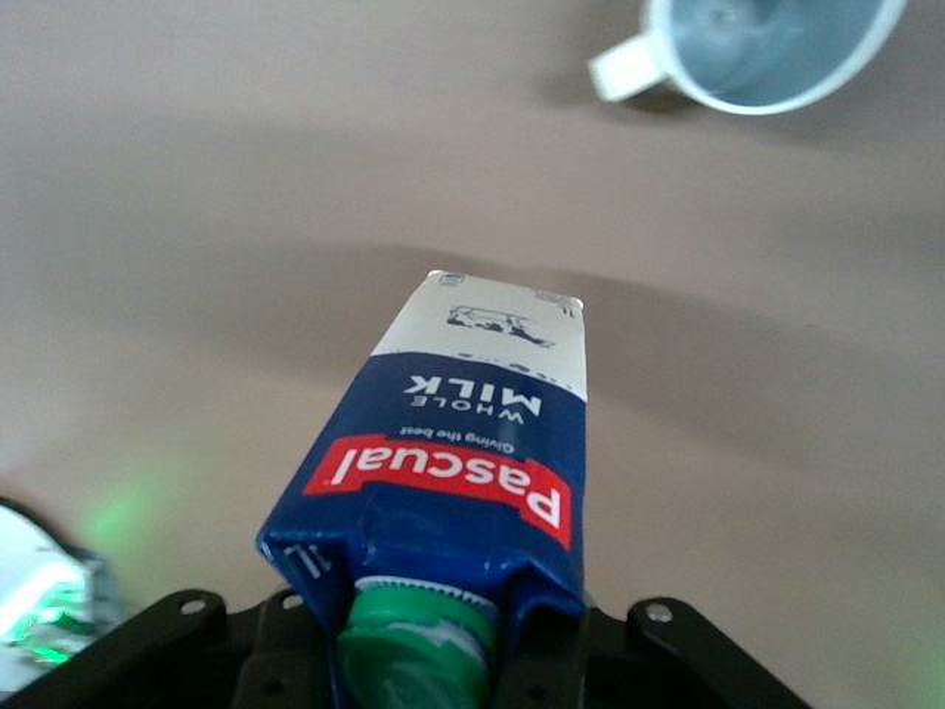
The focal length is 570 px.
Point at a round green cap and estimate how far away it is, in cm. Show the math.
Location: (415, 646)
Endpoints: (337, 647), (495, 647)
Apparent size = 495 - 337 = 158 px
Real size ≈ 2.8 cm
Depth = focal length × real size / apparent size = 570 × 2.8 / 158 = 10.1 cm
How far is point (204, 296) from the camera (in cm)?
40.9
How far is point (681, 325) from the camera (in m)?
0.36
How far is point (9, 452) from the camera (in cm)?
51.7
